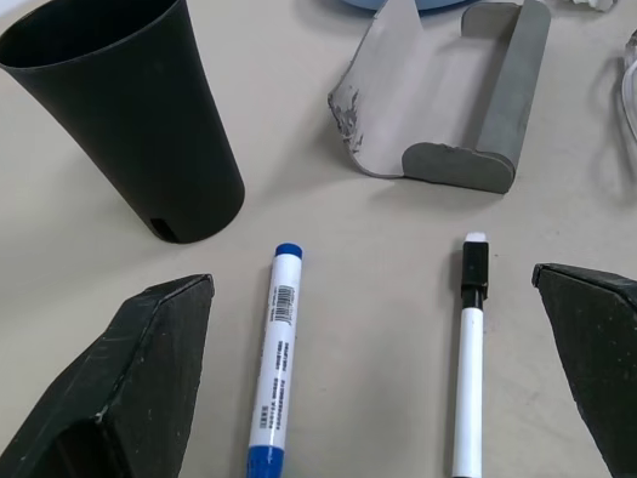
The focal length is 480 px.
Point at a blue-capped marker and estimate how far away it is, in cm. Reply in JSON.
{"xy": [273, 388], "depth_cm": 17.5}
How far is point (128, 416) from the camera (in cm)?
6.2
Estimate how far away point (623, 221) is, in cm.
21.1
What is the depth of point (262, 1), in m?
0.421
